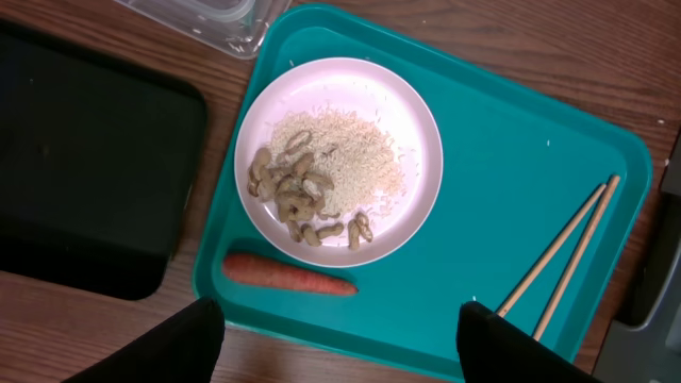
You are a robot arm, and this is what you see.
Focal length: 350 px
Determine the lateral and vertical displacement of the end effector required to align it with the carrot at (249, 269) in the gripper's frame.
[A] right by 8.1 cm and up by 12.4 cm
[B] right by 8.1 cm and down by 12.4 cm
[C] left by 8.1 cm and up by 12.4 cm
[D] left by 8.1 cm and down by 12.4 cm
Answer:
[D]
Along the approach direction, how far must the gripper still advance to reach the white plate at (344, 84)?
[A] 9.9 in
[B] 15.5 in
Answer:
[A]
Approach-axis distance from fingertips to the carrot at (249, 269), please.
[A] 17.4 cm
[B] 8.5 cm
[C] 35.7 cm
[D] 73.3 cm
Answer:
[A]
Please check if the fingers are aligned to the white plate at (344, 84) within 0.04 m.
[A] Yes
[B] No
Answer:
[A]
